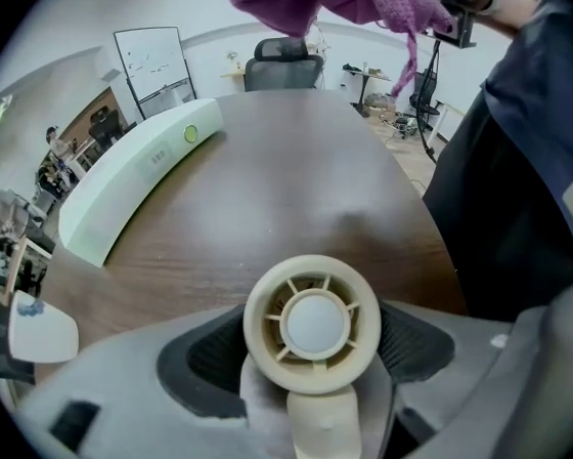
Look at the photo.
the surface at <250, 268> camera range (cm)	12.9
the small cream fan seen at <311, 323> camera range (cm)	6.4
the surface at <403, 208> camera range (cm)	14.7
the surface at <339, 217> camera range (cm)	14.8
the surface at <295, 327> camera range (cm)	6.4
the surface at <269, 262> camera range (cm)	13.0
